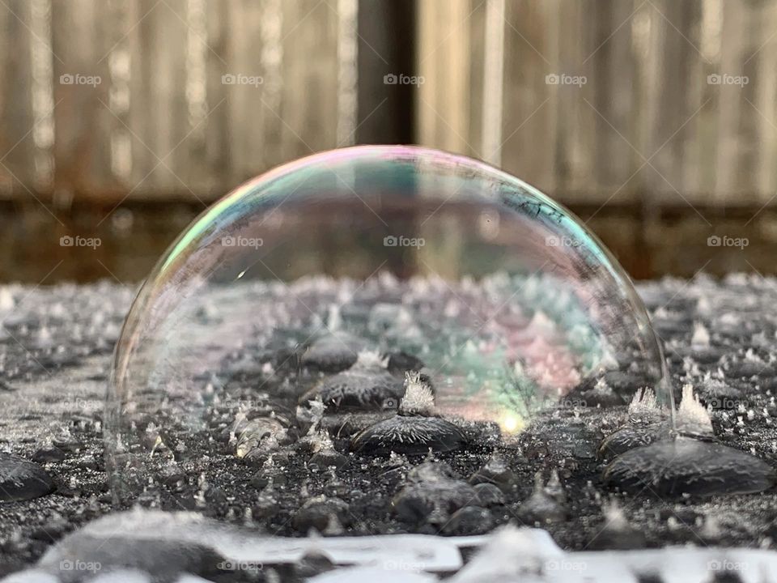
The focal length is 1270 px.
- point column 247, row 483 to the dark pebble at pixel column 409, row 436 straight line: 2.2 cm.
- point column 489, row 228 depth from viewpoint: 17.4 cm.
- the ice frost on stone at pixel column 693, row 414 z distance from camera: 18.6 cm.
